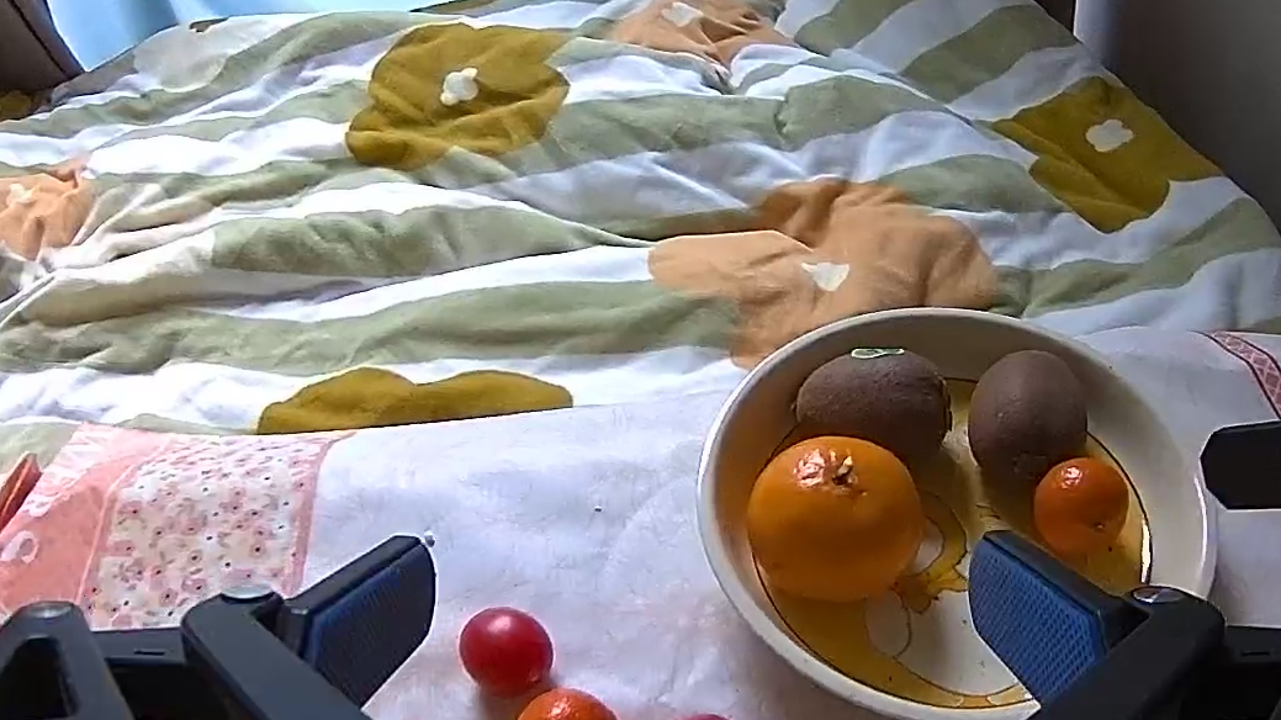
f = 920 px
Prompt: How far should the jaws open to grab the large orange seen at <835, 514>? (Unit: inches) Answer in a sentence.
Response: The true width of the large orange seen at <835, 514> is 2.4 in.

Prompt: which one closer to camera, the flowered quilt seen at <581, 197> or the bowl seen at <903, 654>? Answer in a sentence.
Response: Of the flowered quilt seen at <581, 197> and the bowl seen at <903, 654>, the lower depth value goes to the bowl.

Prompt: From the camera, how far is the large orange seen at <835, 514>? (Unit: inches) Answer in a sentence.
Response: The distance from the camera to the large orange seen at <835, 514> is 11.9 in.

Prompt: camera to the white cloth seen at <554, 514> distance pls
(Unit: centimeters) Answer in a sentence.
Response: The z-distance from the camera to the white cloth seen at <554, 514> is 37.1 cm.

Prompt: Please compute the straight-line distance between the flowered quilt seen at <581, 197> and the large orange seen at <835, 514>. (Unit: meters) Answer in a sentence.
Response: As the crow flies, the flowered quilt seen at <581, 197> to the large orange seen at <835, 514> is 0.598 m.

